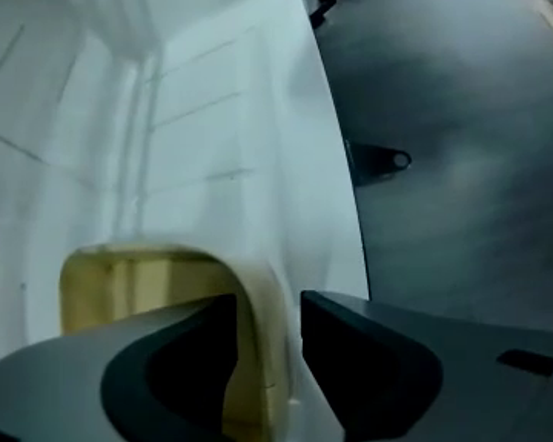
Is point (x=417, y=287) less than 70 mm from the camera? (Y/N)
N
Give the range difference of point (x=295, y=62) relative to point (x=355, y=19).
approximately -55 mm
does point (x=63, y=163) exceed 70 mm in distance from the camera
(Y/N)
Y
